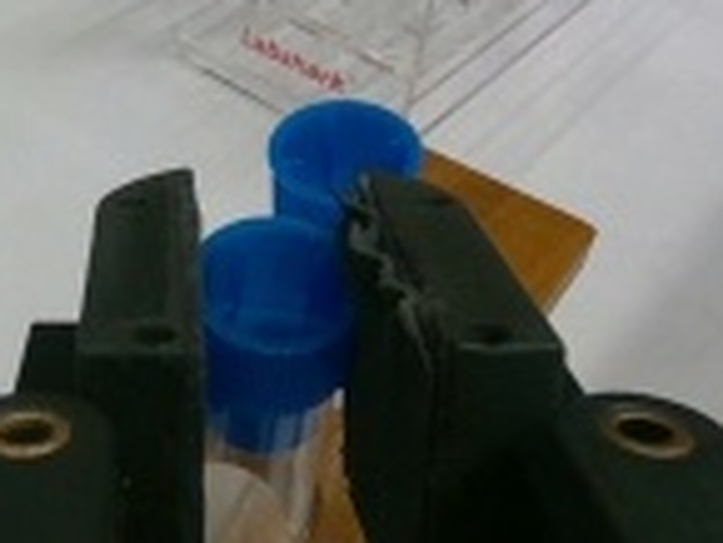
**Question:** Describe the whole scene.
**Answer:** Two dark gripper jaws reach in from the bottom of the view, with a clear, blue-capped tube between them. Another blue cap is just behind it, next to a brown, wood-like block. Beyond that is a white surface with a clear sheet or plate bearing red lettering.

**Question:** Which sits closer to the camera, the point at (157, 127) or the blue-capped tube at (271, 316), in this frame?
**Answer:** the blue-capped tube at (271, 316)

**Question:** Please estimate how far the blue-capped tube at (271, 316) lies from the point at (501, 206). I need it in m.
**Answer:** 0.090 m

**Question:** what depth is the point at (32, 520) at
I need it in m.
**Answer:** 0.061 m

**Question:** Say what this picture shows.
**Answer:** A dark two-jawed gripper is positioned around a blue-capped clear tube, with a second blue cap behind it on a pale surface.

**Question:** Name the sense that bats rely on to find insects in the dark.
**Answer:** Many bats use echolocation, listening for the echoes of their own calls.

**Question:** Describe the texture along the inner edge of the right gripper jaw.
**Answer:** It looks rough and jagged, with a torn or ragged edge.

